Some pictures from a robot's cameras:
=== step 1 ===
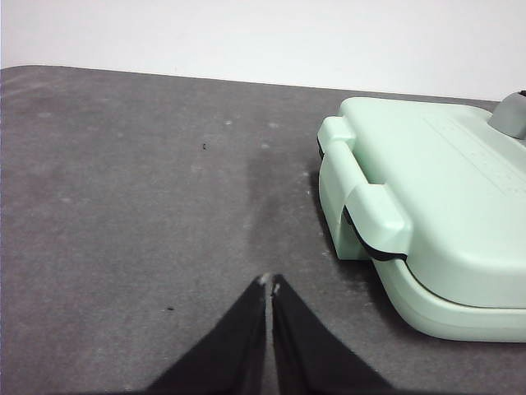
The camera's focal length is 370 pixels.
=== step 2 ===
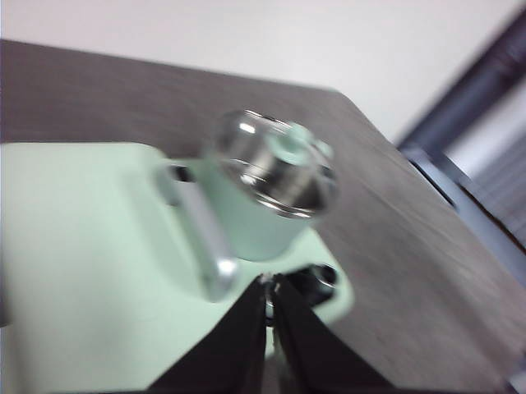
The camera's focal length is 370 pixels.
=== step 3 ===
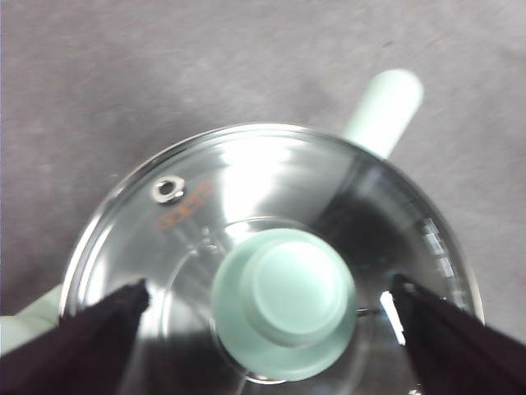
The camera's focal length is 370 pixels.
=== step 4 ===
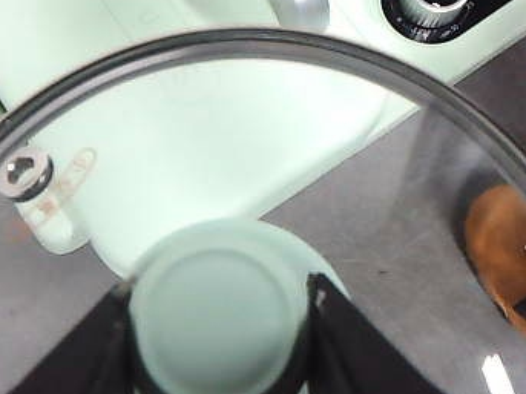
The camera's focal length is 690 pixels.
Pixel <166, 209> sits thirty-two centimetres from the camera.
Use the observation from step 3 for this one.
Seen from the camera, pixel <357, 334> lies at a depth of nineteen centimetres.
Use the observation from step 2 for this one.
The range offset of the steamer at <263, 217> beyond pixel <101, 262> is seven centimetres.
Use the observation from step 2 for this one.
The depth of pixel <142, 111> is sixty centimetres.
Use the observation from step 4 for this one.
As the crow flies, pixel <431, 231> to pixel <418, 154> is five centimetres.
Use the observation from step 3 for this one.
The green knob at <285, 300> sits ten centimetres from the camera.
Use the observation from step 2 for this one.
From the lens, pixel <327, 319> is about forty-two centimetres away.
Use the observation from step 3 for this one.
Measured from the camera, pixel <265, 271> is eleven centimetres away.
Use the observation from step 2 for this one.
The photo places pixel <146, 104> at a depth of sixty-one centimetres.
